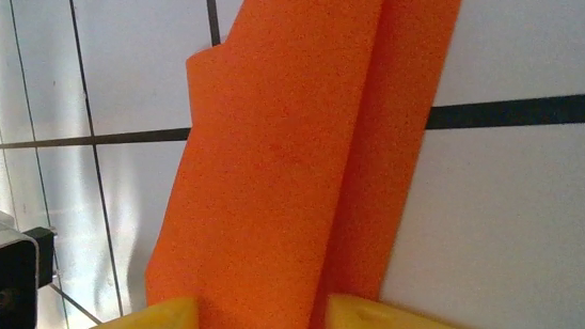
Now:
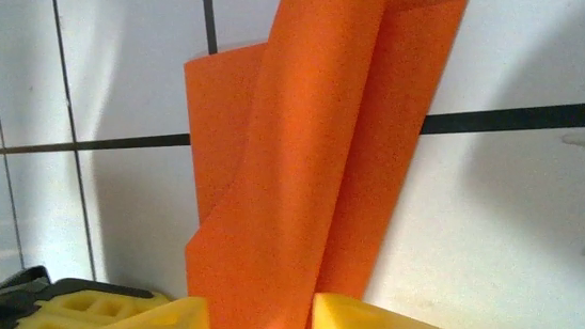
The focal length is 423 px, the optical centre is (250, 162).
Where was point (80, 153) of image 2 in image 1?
[98, 147]
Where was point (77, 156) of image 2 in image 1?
[95, 150]
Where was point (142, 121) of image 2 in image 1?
[151, 114]
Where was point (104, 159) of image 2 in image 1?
[119, 153]
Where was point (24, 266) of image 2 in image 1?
[56, 258]
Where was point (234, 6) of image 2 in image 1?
out of view
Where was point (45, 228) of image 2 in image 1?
[72, 221]
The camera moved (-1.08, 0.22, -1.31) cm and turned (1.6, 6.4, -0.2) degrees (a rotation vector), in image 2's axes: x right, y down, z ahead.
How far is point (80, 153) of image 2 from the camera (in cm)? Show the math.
Same point in image 1: (98, 147)
Lens distortion: small
With the camera's turn undone = (98, 147) rotated by (-1.6, -6.4, 0.2) degrees = (42, 158)
Disparity in x = 42 - 80 = -38 px
Pixels from centre = 42 - 250 = -208 px
Depth = (focal length * move right - pixels from centre * move ahead) / disparity = (423 * (-1.08) - (-208) * (-1.31)) / (-38) = (-456.84 - 272.48) / (-38) = -729.32 / (-38) = 19.2 cm
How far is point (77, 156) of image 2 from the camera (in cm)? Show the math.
Same point in image 1: (95, 150)
Lens distortion: small
With the camera's turn undone = (95, 150) rotated by (-1.6, -6.4, 0.2) degrees = (39, 161)
Disparity in x = 39 - 77 = -38 px
Pixels from centre = 39 - 250 = -211 px
Depth = (focal length * move right - pixels from centre * move ahead) / disparity = (423 * (-1.08) - (-211) * (-1.31)) / (-38) = (-456.84 - 276.41) / (-38) = -733.25 / (-38) = 19.3 cm
